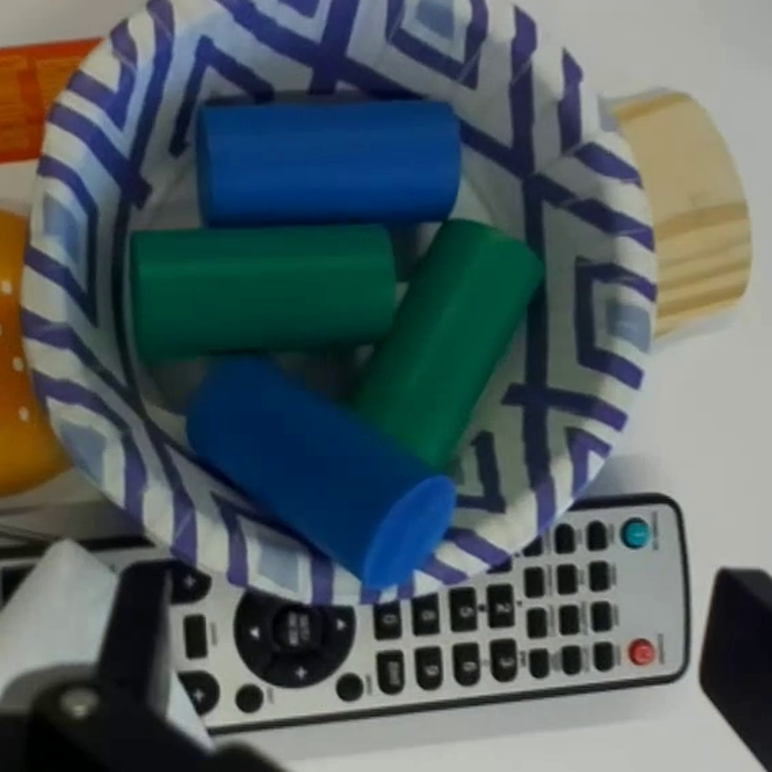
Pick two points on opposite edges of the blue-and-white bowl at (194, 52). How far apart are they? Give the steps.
Physical size ≈ 13.9 cm
Edges: (22, 301), (654, 301)
Apparent size = 654 - 22 = 632 px
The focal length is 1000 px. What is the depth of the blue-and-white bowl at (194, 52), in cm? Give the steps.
Distance = focal length * physical size / apparent size = 1000 * 13.9 / 632 = 22.0 cm
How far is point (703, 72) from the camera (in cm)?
28.3
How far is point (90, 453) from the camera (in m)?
0.220
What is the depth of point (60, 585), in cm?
22.7
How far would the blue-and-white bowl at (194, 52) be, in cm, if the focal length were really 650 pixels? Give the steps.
Distance = focal length * physical size / apparent size = 650 * 13.9 / 632 = 14.3 cm
